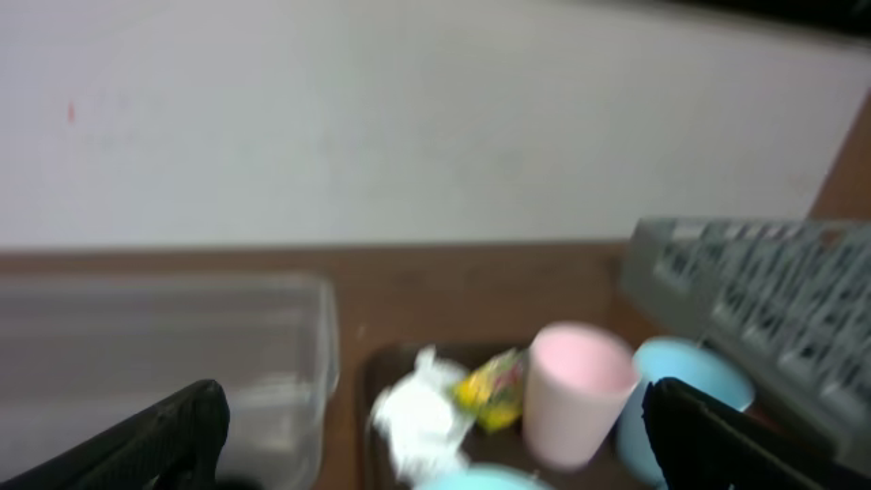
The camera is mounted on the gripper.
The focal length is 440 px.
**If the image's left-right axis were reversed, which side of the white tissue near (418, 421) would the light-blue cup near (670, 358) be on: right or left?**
Left

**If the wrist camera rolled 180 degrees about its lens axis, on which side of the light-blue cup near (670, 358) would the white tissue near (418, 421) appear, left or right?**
Right

